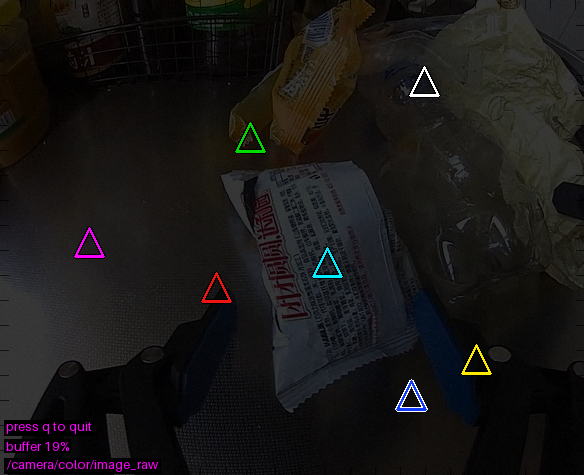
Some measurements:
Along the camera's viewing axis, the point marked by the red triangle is 13.3 cm out.
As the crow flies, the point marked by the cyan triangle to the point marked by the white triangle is 11.6 cm.
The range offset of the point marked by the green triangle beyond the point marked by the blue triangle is 5.2 cm.
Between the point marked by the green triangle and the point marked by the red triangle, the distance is 8.5 cm.
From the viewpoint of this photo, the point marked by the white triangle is 14.1 cm away.
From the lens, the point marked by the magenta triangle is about 13.5 cm away.
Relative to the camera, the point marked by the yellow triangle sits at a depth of 6.7 cm.
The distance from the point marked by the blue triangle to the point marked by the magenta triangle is 16.7 cm.
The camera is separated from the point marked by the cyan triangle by 10.1 cm.
